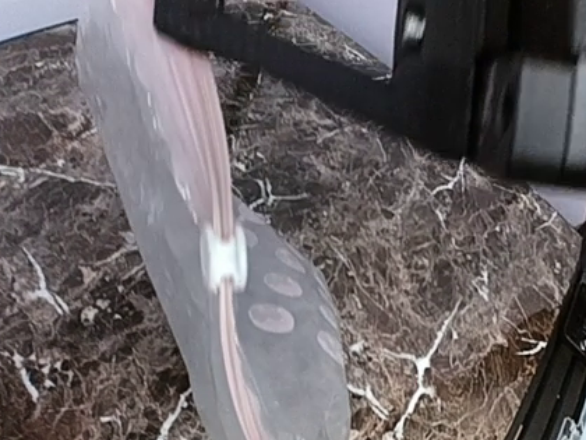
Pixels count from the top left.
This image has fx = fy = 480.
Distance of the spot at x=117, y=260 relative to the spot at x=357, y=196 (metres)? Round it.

about 0.27 m

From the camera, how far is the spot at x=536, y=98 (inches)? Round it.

about 2 in

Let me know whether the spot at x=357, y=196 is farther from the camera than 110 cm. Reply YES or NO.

NO

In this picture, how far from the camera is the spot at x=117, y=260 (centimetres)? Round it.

about 38 cm

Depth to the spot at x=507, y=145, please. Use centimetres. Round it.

about 6 cm

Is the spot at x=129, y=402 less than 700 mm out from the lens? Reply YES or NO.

YES

